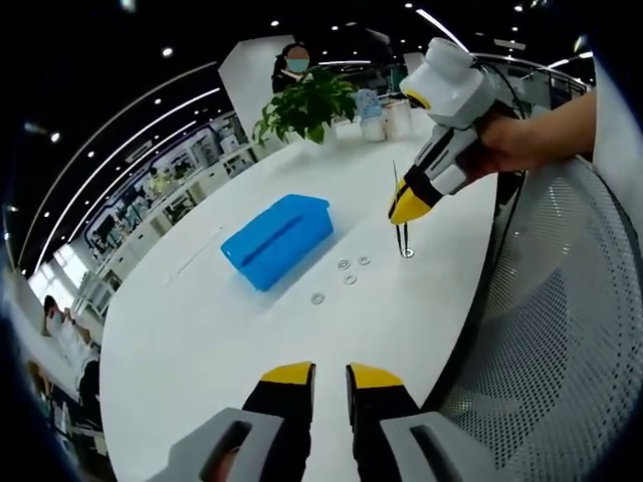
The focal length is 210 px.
Q1. Distance of the washers at x=345, y=265 from the lens in inches? Roughly is fine. Digits only.
A1. 11

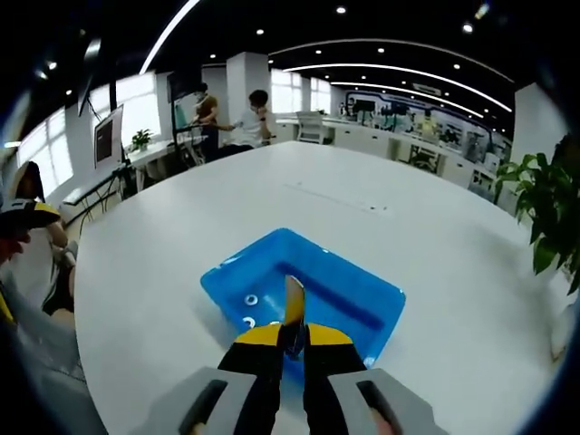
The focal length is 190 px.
Q2. Distance of the surface at x=325, y=101 from the lens in inches? Roughly is fine. Digits only.
A2. 197

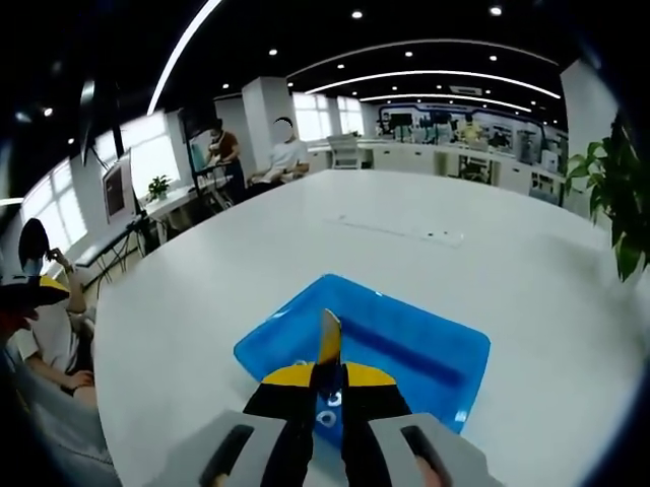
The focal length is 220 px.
Q3. Distance of the surface at x=204, y=349 from the lens in inches? Roughly is fine. Digits only.
A3. 8

